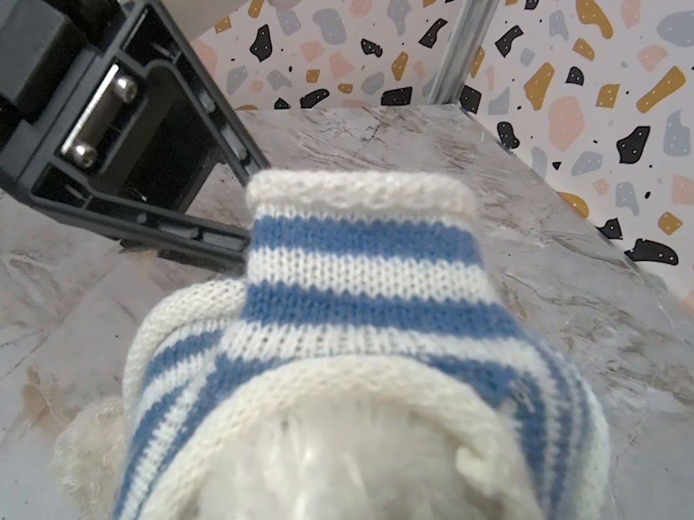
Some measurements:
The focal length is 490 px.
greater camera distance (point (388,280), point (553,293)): point (553,293)
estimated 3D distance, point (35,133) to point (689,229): 0.644 m
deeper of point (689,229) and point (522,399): point (689,229)
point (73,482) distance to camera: 0.256 m
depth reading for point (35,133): 0.127 m
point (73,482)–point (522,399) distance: 0.270 m
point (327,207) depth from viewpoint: 0.104 m
